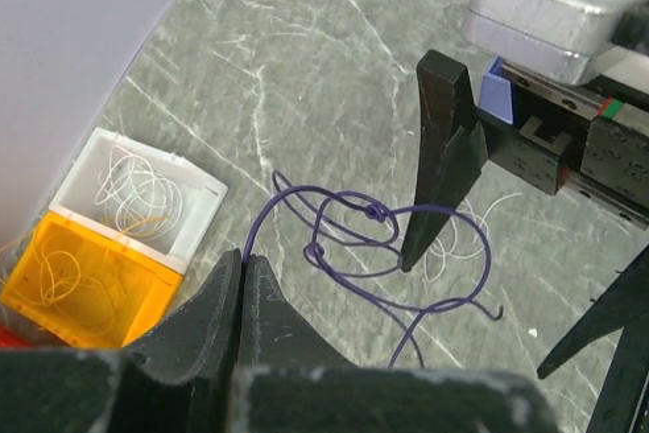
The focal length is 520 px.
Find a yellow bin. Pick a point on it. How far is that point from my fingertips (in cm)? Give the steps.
Where the fingertips would meet: pixel (248, 264), depth ≈ 14.9 cm
Yellow bin: pixel (83, 285), depth ≈ 66.9 cm
Forward = object depth - fingertip depth = 66.9 - 14.9 = 52.0 cm
Right of the fingertips ≈ -23.4 cm
Down from the fingertips ≈ 9.0 cm
Straight-line distance = √(forward² + right² + down²) = √(52.0² + (-23.4)² + 9.0²) = 57.7 cm
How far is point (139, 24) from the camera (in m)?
0.769
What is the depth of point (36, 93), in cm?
65.6
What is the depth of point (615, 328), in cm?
21.0
